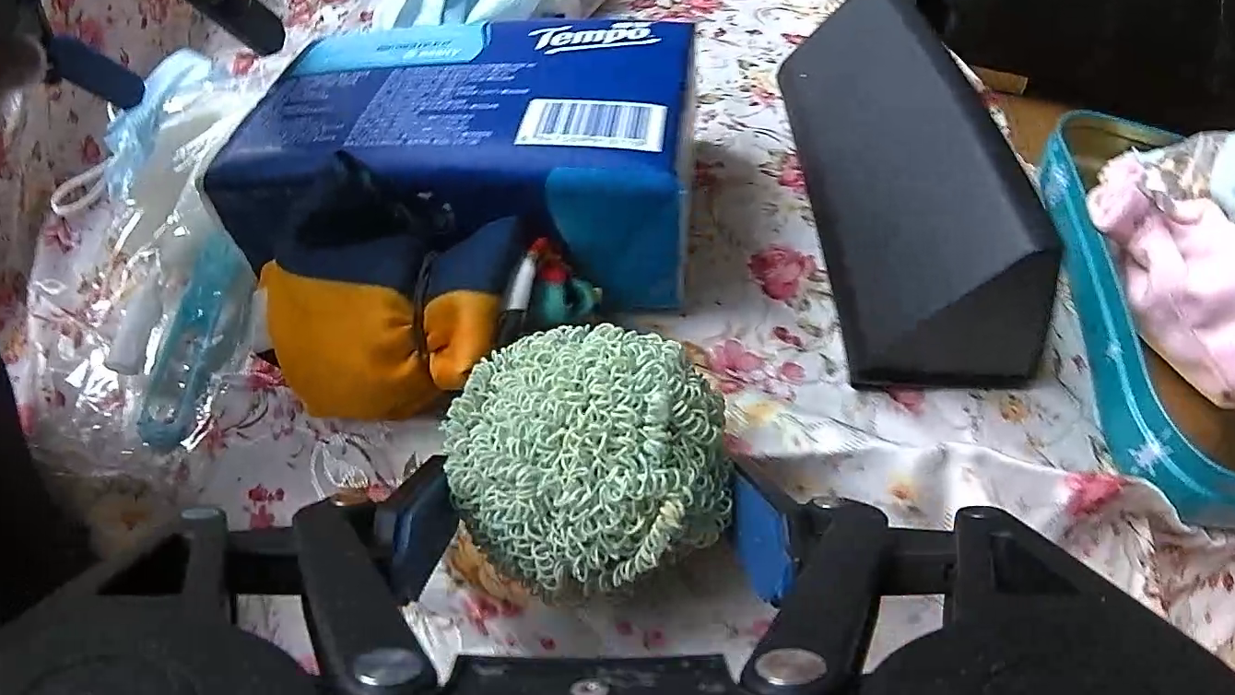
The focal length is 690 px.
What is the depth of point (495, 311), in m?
0.160
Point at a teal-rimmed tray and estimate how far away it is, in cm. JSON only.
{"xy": [1130, 424], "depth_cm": 15.9}
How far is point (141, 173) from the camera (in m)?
0.228
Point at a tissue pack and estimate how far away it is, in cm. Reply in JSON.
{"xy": [485, 120], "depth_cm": 18.3}
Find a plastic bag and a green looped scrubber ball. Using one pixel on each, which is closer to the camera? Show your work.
Plastic bag: pixel (153, 249), depth ≈ 21.5 cm
Green looped scrubber ball: pixel (586, 470), depth ≈ 11.2 cm
Depths: 11.2 < 21.5
Closer: green looped scrubber ball
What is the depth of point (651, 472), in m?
0.110
